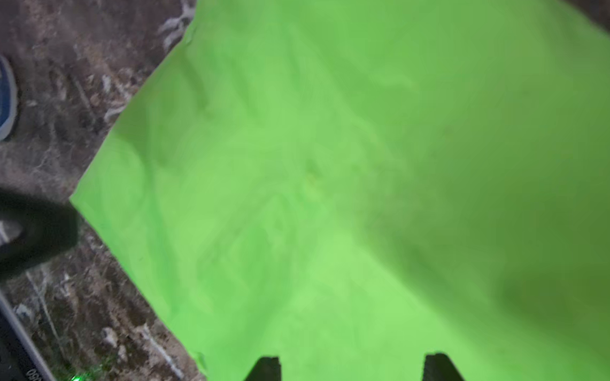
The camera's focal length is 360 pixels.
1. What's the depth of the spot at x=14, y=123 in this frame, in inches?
approximately 12.0 in
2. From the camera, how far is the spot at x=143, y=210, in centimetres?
approximately 20.1 cm
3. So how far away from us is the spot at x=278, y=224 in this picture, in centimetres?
approximately 16.4 cm
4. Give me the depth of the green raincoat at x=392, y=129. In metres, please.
approximately 0.135 m
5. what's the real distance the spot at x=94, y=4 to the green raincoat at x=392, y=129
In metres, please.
approximately 0.222 m
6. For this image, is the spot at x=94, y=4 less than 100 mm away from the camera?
nope
